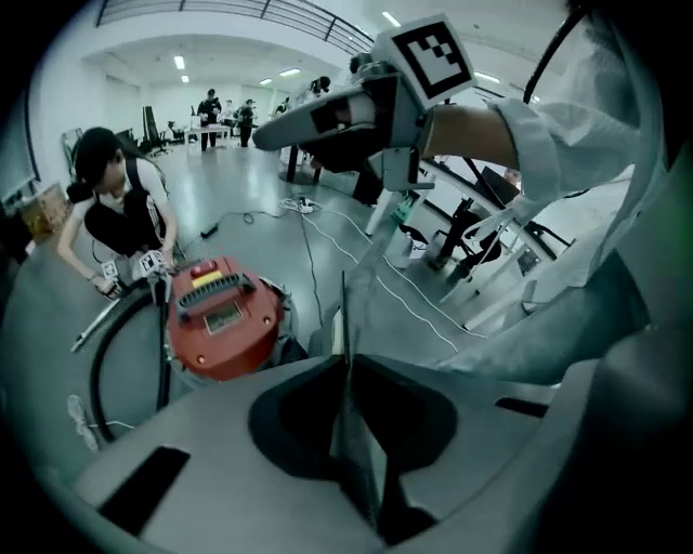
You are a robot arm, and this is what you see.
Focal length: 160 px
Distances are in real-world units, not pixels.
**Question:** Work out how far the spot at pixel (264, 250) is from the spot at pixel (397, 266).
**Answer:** 972 mm.

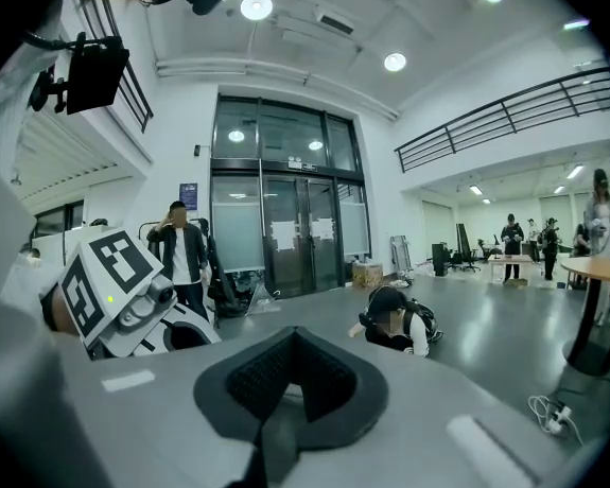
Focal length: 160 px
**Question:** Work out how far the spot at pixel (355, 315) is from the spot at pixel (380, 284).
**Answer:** 1578 mm.

